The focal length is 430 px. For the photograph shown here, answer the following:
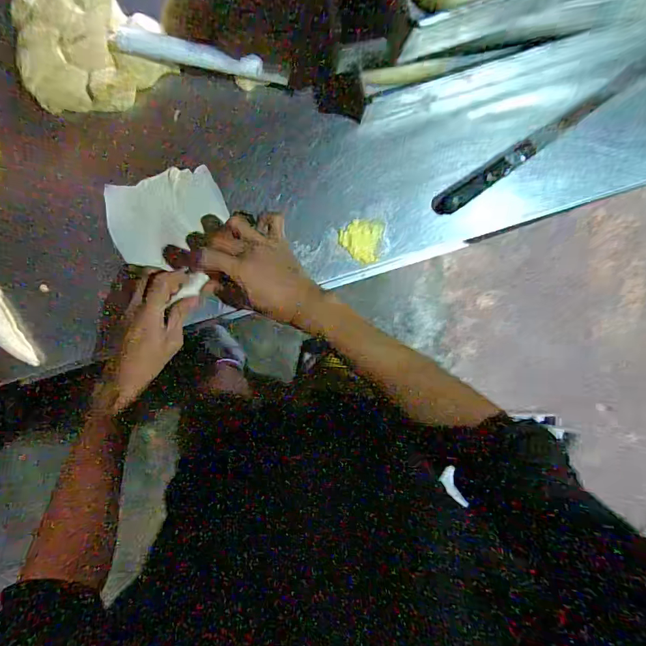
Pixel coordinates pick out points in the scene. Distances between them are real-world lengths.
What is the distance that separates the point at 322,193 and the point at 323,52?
143 millimetres

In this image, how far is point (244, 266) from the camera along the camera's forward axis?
1.746 ft

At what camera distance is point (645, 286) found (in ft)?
1.543

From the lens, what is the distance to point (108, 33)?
0.465 m

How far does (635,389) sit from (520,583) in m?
0.208

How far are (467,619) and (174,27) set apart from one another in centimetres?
64.3

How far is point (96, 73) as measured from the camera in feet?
1.563

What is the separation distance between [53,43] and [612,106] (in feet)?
2.041

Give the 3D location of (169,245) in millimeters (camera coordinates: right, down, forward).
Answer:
(-188, -93, 512)

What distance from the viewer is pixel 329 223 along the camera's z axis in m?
0.536

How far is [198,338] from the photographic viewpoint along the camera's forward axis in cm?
50.2

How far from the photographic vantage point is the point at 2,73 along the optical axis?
0.476 meters

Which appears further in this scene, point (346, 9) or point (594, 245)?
point (594, 245)

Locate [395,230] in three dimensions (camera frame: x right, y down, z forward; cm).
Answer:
(8.5, -11.2, 55.1)

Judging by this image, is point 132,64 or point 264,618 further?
point 132,64

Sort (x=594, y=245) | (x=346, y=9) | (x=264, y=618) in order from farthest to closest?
(x=594, y=245) → (x=346, y=9) → (x=264, y=618)

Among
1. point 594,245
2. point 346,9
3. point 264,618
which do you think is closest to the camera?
point 264,618

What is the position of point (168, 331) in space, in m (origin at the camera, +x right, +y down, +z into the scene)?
(-0.182, 0.010, 0.486)

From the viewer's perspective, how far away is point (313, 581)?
41.5 cm

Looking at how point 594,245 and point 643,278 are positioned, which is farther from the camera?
point 594,245

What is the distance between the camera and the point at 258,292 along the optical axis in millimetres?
529

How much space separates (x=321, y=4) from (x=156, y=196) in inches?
10.38

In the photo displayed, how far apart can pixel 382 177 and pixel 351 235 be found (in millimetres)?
78
